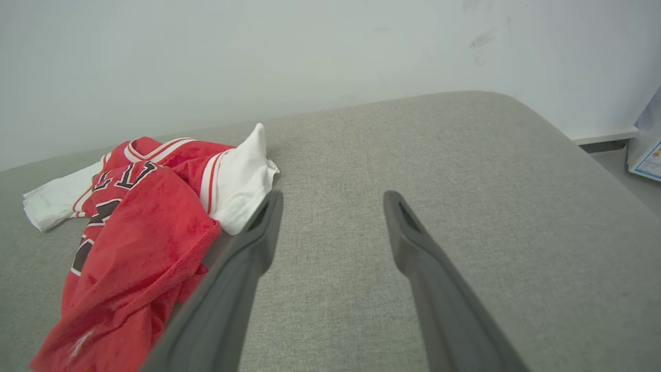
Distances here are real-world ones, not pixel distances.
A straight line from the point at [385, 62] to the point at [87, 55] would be 62.4 cm long.
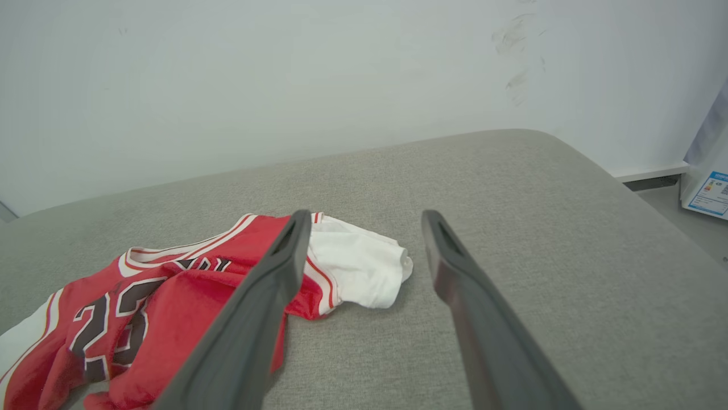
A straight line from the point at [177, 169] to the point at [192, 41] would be 30.5 cm long.
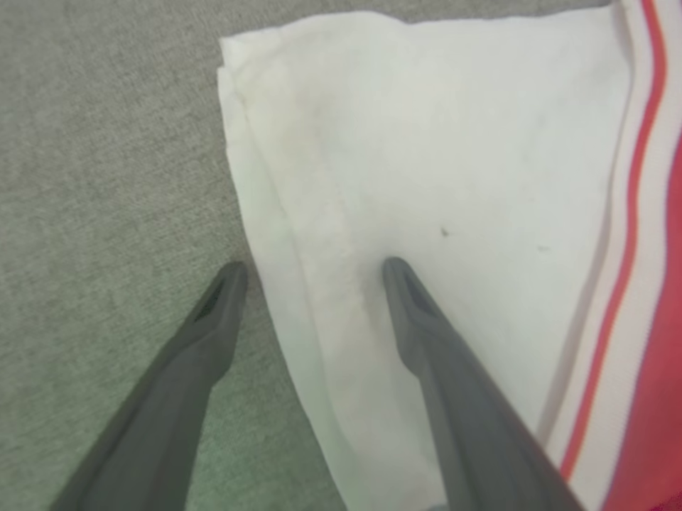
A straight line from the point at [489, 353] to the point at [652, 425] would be 5.2 cm long.
